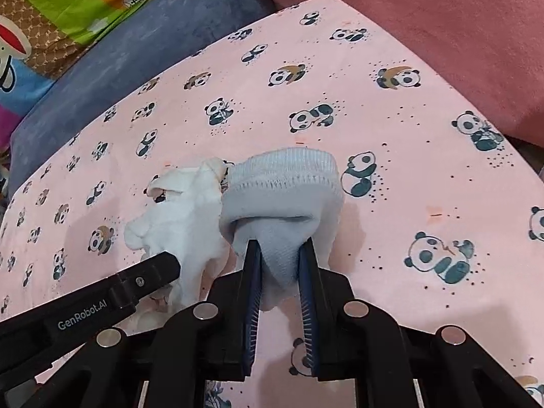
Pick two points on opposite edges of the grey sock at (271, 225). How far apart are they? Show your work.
Actual size ≈ 4.9 cm
Edge pixels: (233, 247), (340, 188)
Size in pixels = √((340 − 233)² + (247 − 188)²) = 122 px
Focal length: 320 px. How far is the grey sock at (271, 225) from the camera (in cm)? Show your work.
Distance = focal length × actual size ÷ size in pixels = 320 × 4.9 ÷ 122 = 12.9 cm
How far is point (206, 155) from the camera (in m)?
0.254
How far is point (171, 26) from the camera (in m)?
0.572
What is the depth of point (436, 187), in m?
0.164
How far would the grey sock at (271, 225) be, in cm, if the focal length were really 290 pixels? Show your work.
Distance = focal length × actual size ÷ size in pixels = 290 × 4.9 ÷ 122 = 11.6 cm
